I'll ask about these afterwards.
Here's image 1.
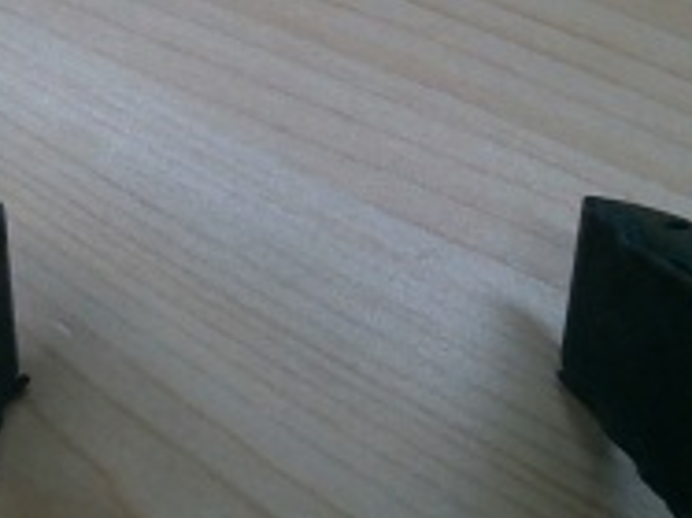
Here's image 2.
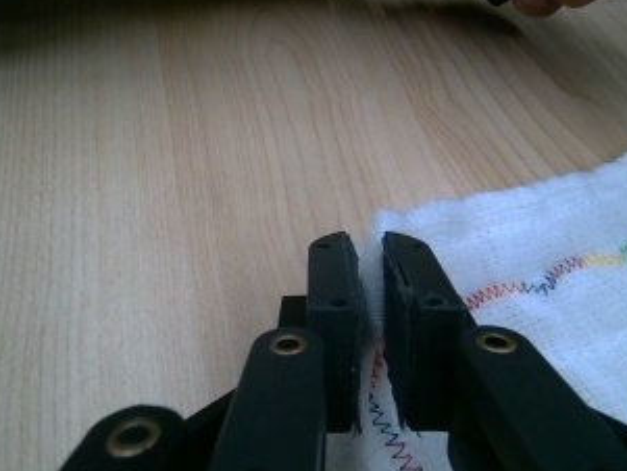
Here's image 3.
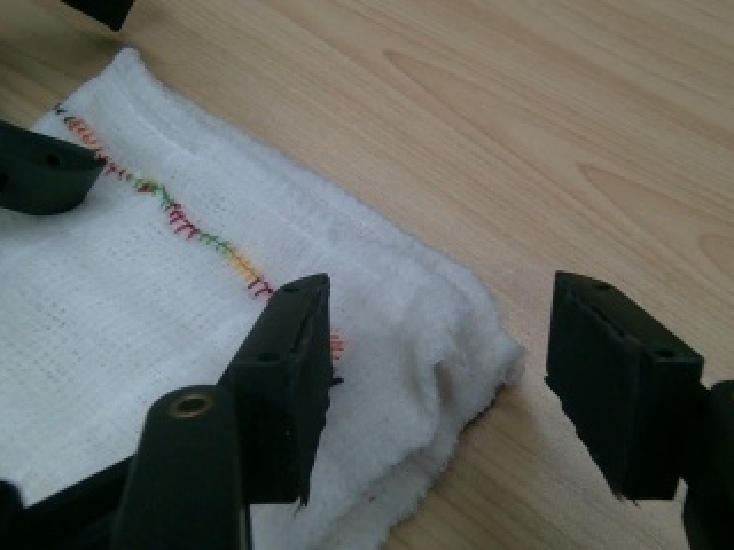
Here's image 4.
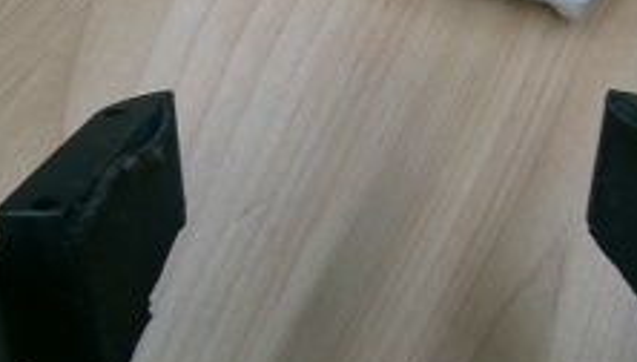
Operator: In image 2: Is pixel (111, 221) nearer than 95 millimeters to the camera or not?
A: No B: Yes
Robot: A
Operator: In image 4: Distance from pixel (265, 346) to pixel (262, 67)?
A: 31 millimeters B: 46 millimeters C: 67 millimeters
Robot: C
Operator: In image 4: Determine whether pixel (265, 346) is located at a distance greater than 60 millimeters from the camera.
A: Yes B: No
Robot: A
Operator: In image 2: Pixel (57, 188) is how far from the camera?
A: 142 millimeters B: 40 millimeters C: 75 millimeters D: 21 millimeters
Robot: A
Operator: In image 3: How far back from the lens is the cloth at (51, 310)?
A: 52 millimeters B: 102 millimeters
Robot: B
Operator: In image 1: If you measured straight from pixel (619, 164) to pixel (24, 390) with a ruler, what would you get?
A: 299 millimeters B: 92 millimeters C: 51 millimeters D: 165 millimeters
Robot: B
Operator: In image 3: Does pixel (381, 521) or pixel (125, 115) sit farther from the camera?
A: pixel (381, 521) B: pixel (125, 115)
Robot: B
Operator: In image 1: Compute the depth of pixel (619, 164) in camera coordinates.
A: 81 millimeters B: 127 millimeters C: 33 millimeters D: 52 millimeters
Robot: B
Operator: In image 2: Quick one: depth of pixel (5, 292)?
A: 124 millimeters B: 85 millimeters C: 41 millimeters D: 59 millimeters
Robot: A
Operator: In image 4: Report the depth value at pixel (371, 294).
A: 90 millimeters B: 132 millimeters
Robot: B
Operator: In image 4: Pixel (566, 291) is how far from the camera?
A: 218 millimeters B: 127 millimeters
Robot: B
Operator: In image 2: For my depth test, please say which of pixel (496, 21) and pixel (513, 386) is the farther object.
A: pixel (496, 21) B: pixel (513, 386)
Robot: A
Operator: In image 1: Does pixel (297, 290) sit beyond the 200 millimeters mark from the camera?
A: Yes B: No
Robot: B
